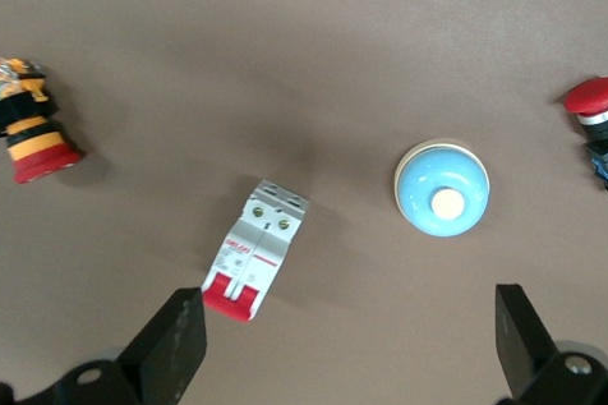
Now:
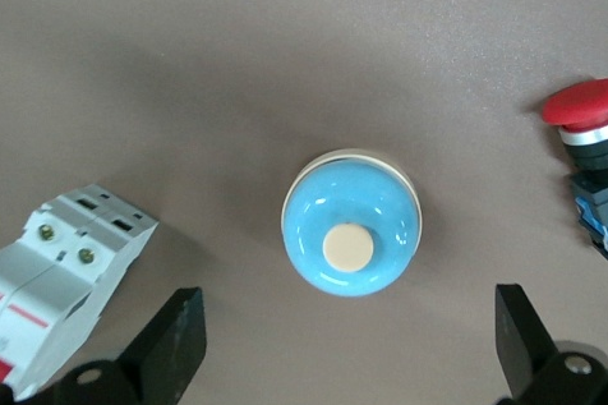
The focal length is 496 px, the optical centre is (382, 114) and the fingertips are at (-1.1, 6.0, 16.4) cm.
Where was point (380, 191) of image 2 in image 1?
[461, 166]
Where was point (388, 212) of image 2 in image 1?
[469, 180]
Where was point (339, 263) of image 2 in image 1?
[443, 214]
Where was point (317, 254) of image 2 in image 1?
[427, 210]
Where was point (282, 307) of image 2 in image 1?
[400, 250]
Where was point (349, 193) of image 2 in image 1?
[442, 170]
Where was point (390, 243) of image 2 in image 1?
[472, 199]
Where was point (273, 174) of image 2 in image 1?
[383, 161]
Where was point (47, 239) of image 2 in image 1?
[259, 216]
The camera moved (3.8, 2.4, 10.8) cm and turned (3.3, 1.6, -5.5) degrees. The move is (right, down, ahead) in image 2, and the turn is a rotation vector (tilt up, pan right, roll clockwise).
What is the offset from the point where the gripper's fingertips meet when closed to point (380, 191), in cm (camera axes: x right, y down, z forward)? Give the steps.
Match in image 1: (461, 166)
Lens distortion: small
With the camera's turn undone = (461, 166) rotated by (-3.3, -1.6, 5.5) degrees = (441, 202)
Disparity in x = 441 − 380 = 61 px
Pixels from centre = 441 − 382 = 59 px
Depth = (focal length × move right − pixels from centre × move ahead) / disparity = (496 × 3.8 − 59 × 10.8) / 61 = (1884.8 − 637.2) / 61 = 1247.6 / 61 = 20.5 cm
Right of the camera = (x − centre x) × depth / focal length = (380 − 382) × 20.5 / 496 = -0.1 cm
Down from the camera = (y − centre y) × depth / focal length = (191 − 114) × 20.5 / 496 = 3.2 cm
Offset = (right, down, depth) − fingertips = (-0.1, 3.2, 20.5) − (-1.1, 6.0, 16.4) = (1.0, -2.8, 4.1) cm
Is that point where the fingertips would close? no
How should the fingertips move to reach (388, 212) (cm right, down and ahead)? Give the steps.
Match in image 1: (469, 180)
Lens distortion: small
With the camera's turn undone = (469, 180) rotated by (-3.3, -1.6, 5.5) degrees = (447, 216)
Disparity in x = 447 − 388 = 59 px
Pixels from centre = 447 − 382 = 65 px
Depth = (focal length × move right − pixels from centre × move ahead) / disparity = (496 × 3.8 − 65 × 10.8) / 59 = (1884.8 − 702) / 59 = 1182.8 / 59 = 20.0 cm
Right of the camera = (x − centre x) × depth / focal length = (388 − 382) × 20.0 / 496 = 0.2 cm
Down from the camera = (y − centre y) × depth / focal length = (212 − 114) × 20.0 / 496 = 4.0 cm
Offset = (right, down, depth) − fingertips = (0.2, 4.0, 20.0) − (-1.1, 6.0, 16.4) = (1.3, -2.0, 3.6) cm
Is that point where the fingertips would close? no
